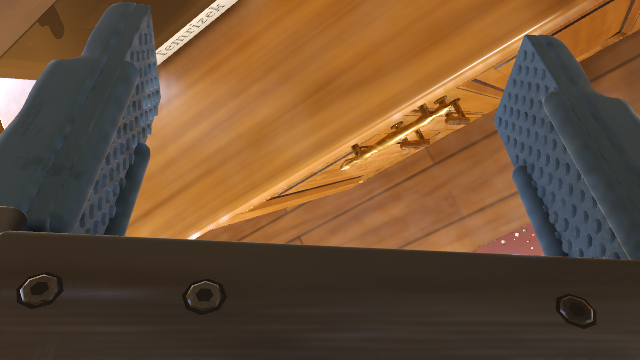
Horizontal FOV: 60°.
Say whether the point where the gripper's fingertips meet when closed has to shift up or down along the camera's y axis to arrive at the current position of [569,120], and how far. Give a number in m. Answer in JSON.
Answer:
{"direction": "down", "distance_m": 0.018}

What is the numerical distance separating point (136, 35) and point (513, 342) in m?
0.10

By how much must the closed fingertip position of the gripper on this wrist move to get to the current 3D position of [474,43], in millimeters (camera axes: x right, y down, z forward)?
(105, -66, 243)

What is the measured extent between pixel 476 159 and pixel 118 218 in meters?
1.19

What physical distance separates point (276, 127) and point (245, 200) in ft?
0.23

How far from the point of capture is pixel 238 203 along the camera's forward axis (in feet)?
1.61

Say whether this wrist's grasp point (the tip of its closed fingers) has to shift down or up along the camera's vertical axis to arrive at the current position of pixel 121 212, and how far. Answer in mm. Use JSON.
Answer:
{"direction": "down", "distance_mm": 37}

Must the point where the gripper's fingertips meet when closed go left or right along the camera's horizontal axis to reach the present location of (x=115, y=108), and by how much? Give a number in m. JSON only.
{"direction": "left", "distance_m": 0.043}

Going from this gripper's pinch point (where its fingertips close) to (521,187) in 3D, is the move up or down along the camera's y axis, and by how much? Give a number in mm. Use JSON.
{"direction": "down", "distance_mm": 32}

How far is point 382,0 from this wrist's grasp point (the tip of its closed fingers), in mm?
291

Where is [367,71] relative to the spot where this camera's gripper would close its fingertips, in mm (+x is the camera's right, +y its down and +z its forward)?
(32, -53, 279)

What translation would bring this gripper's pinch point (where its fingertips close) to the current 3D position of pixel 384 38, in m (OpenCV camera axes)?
(0.044, -0.076, 0.270)

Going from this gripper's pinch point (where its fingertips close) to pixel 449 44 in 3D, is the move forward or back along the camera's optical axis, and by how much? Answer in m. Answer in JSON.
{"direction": "forward", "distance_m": 0.250}

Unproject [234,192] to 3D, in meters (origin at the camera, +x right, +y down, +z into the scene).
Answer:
(-0.076, 0.011, 0.492)

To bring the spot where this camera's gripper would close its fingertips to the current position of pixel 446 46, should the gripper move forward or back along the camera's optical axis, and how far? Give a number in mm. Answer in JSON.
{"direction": "forward", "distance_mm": 251}

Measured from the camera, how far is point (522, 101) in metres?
0.14

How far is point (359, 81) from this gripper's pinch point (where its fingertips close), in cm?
28.7

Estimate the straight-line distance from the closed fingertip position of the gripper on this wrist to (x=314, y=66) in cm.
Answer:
30.3

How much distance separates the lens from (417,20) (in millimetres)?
409

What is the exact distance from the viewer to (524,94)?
0.468ft
